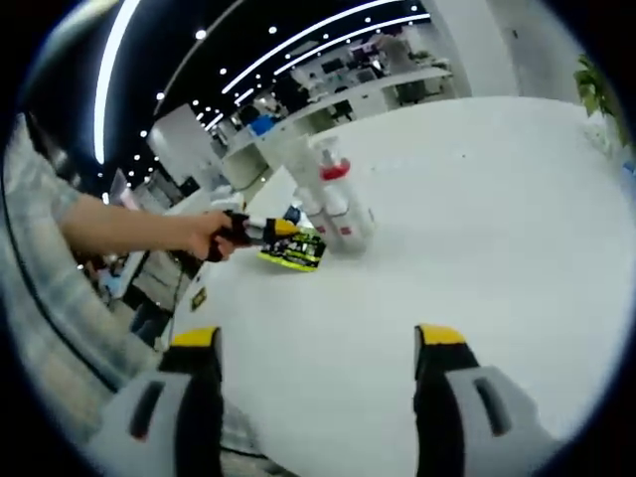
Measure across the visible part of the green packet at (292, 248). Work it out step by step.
True size: about 6.6 cm
Edges: (287, 267), (297, 233)
Size in pixels = sqrt((297 - 287)^2 + (267 - 233)^2) = 35 px
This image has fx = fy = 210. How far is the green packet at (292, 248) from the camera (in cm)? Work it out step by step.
Distance from the camera = focal length * true size / size in pixels = 210 * 6.6 / 35 = 39.6 cm
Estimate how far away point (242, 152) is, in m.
3.398
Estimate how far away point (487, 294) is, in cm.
17.3
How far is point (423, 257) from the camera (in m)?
0.255
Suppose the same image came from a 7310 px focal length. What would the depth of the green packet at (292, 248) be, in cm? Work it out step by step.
Distance from the camera = focal length * true size / size in pixels = 7310 * 6.6 / 35 = 1378.5 cm
